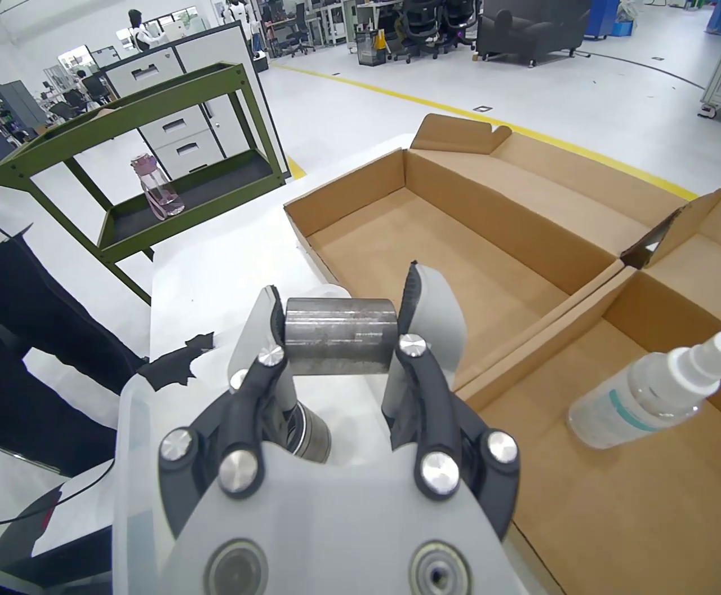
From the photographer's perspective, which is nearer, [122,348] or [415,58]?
[122,348]

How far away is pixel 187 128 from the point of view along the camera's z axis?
1511 millimetres

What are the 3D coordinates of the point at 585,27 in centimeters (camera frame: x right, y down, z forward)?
(227.2, -247.9, 219.2)

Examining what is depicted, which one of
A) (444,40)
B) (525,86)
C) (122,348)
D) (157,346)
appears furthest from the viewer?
(444,40)

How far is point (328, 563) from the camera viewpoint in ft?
0.14

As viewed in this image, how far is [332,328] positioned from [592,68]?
356.9cm

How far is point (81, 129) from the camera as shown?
65.4 cm

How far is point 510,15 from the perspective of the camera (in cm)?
218.3

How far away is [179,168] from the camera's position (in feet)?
5.32

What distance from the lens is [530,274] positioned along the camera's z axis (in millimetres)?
293

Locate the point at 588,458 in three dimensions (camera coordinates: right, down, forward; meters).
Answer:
(0.182, 0.129, 0.185)

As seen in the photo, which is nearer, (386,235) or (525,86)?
(386,235)

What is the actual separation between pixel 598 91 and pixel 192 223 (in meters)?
2.88

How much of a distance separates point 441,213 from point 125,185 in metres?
3.07

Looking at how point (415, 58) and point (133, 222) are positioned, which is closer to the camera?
point (133, 222)

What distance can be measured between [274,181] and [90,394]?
1.16 m

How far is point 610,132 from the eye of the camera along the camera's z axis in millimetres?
1446

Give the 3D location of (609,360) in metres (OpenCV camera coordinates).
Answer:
(0.233, 0.065, 0.222)

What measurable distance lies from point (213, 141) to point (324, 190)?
1624 mm

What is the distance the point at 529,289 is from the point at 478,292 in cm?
5.3

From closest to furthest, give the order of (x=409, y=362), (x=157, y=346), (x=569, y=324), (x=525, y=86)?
(x=409, y=362)
(x=569, y=324)
(x=157, y=346)
(x=525, y=86)

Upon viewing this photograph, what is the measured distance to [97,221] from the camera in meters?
2.14

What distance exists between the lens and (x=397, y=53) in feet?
11.00
